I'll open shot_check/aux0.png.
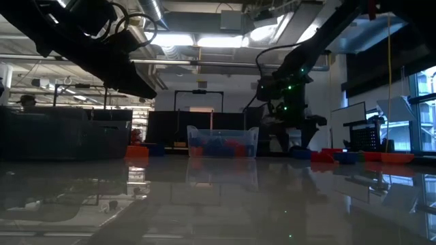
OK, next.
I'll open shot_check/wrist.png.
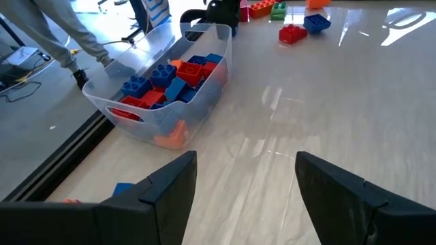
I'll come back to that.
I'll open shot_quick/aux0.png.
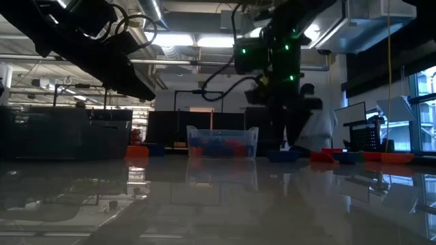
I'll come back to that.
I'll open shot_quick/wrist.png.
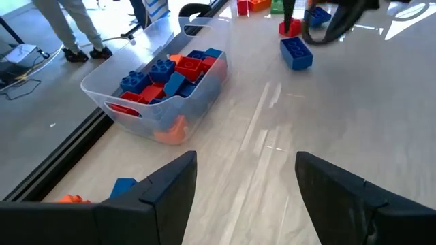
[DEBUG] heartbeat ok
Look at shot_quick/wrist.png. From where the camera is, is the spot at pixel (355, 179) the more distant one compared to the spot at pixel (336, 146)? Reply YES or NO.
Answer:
NO
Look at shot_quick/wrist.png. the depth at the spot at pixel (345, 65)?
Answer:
34.3 centimeters
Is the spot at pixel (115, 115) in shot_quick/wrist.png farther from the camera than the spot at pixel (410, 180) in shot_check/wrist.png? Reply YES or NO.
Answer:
YES
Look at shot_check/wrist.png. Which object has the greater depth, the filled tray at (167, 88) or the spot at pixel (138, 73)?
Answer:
the spot at pixel (138, 73)
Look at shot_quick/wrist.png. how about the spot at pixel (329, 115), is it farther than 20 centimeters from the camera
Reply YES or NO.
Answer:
YES
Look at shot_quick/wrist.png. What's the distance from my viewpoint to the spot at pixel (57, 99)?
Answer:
196.4 centimeters
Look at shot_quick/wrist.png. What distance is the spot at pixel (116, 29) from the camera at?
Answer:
279.9 centimeters
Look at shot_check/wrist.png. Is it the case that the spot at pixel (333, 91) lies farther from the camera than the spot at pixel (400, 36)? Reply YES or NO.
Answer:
NO
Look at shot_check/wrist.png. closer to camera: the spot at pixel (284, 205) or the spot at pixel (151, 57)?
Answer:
the spot at pixel (284, 205)
